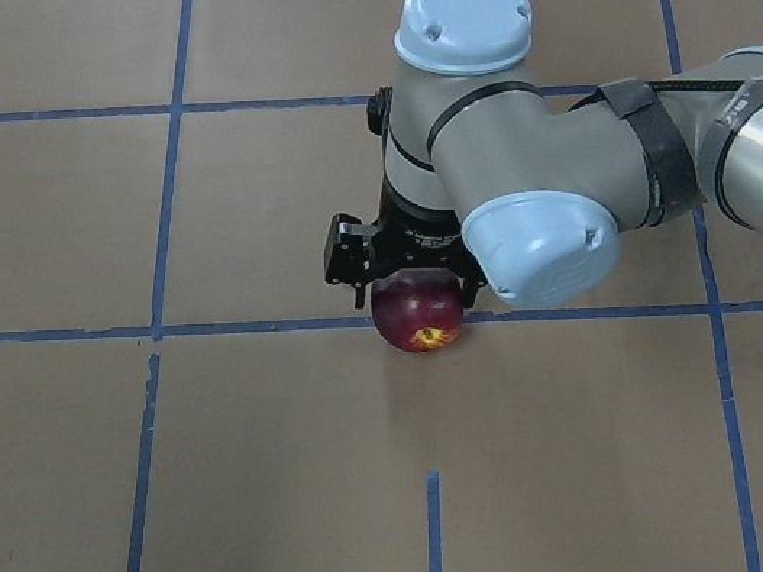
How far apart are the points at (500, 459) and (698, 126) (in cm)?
36.6
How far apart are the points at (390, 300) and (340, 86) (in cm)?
27.9
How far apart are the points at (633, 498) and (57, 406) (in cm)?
49.0
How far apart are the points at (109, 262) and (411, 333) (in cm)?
30.0
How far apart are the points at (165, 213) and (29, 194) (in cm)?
13.5
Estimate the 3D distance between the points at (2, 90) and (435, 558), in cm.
63.9
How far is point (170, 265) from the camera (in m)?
0.921
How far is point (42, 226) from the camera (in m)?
0.945
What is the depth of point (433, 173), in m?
0.646
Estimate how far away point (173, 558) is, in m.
0.807
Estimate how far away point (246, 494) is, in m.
0.830
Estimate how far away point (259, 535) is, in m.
0.815
